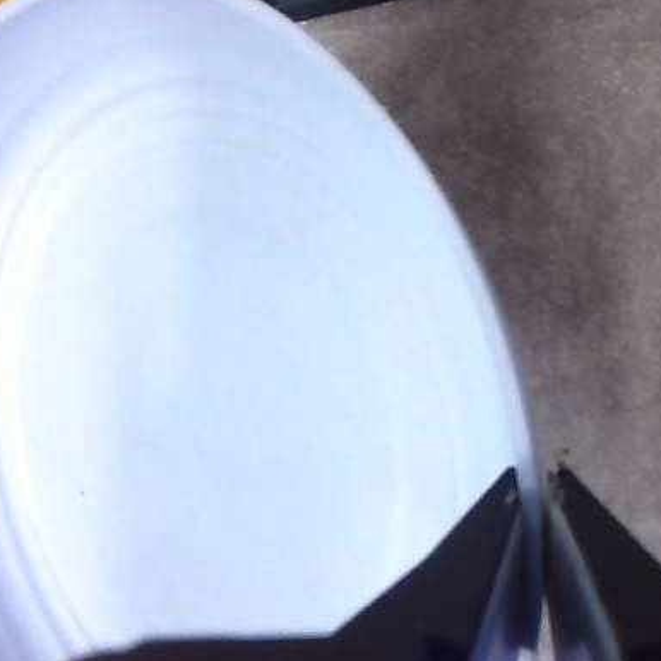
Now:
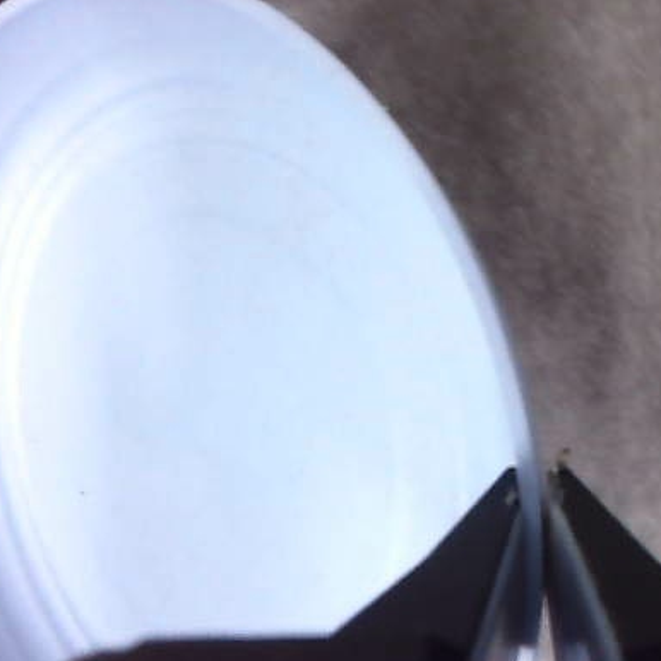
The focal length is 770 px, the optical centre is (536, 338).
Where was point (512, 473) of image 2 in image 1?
on the gripper
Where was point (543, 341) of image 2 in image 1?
[568, 353]
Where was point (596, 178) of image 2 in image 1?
[629, 205]
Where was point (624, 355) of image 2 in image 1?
[644, 370]
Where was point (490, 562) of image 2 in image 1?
on the gripper
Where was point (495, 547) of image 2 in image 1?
on the gripper
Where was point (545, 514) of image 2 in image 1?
on the gripper
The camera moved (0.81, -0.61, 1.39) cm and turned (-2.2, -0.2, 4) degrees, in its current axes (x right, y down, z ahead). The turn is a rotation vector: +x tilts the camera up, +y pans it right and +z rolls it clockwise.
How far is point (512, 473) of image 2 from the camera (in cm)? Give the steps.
Same point in image 1: it moves with the camera, so can't triangulate
Estimated depth ≈ 12.6 cm
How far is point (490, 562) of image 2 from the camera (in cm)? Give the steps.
Same point in image 1: it moves with the camera, so can't triangulate
Estimated depth ≈ 9.5 cm
